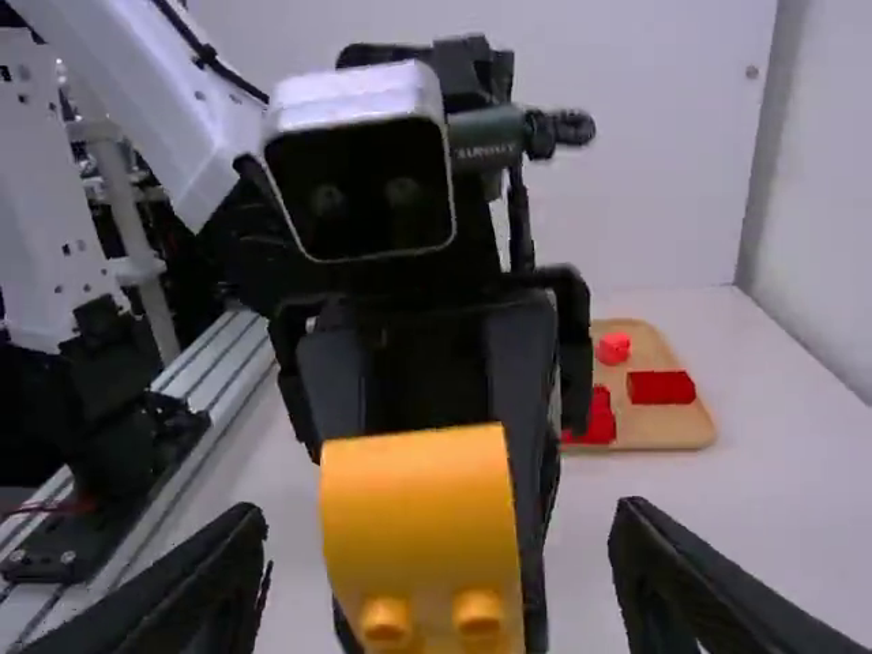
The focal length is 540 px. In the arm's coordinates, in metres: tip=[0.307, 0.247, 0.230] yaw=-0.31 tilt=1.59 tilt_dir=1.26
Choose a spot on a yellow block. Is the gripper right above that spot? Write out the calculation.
Yellow block: pixel (416, 504)
Spot straight below the gripper: (441, 529)
Error right in the picture ≈ -0.004 m
Error up in the picture ≈ -0.005 m (measured in the arm's xy plane; from this camera angle, the point appears above the landing spot)
Picture right, in the arm's axes = (cos(yaw), sin(yaw)) = (cos(-0.31), sin(-0.31)) = (0.952, -0.305)
Picture up, in the arm's axes = (-sin(yaw), cos(yaw)) = (0.305, 0.952)
Move = error right · picture right + error up · picture up = -0.004 · (0.952, -0.305) + (-0.005) · (0.305, 0.952) = (-0.005, -0.004) m
Goal = tip + move = (0.307, 0.247) + (-0.005, -0.004) = (0.302, 0.243) m
Length of the move = √((-0.005)² + (-0.004)²) = 0.006 m
Lined up (within 0.02 m)? 0.006 < 0.02, so yes
